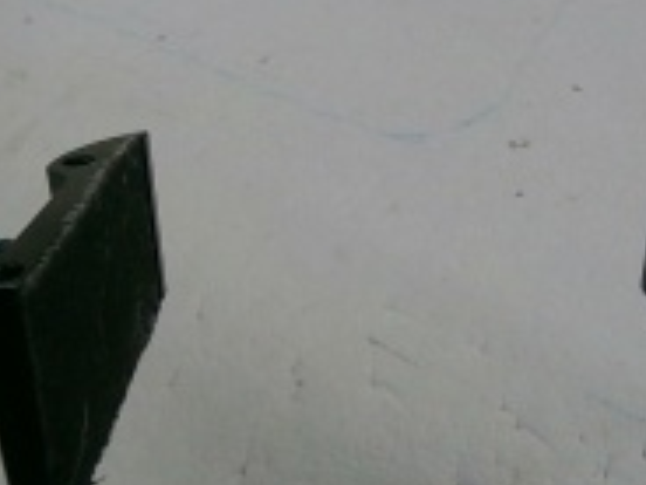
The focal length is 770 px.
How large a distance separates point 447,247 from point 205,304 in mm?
64

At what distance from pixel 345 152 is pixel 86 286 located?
0.145 meters

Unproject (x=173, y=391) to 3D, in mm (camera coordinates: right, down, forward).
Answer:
(-34, 34, 177)

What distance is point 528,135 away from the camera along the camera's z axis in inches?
8.94

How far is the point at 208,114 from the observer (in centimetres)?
23.6

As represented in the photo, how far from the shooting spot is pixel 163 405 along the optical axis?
175 mm

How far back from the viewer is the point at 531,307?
189 mm

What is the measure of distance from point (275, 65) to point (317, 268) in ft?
0.277

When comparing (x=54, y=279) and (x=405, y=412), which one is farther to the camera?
(x=405, y=412)

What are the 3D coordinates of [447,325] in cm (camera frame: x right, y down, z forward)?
(3.1, 2.0, 18.6)

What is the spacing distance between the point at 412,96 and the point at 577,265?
0.077 m

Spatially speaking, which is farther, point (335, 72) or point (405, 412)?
point (335, 72)

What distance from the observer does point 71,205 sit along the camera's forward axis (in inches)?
3.47

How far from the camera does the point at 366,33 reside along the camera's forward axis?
26.0 centimetres

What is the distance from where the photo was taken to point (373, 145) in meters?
0.226

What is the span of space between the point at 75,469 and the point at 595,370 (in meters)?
0.131

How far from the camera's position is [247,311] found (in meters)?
0.190

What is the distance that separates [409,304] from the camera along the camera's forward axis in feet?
0.625

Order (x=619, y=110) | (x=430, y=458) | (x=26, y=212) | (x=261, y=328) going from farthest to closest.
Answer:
1. (x=619, y=110)
2. (x=26, y=212)
3. (x=261, y=328)
4. (x=430, y=458)

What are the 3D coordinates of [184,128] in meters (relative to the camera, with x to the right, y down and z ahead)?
(-0.042, -0.035, 0.231)

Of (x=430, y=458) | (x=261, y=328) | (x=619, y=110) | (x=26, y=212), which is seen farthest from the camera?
(x=619, y=110)

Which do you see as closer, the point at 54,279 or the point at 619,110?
the point at 54,279

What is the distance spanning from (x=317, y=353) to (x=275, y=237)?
37 millimetres
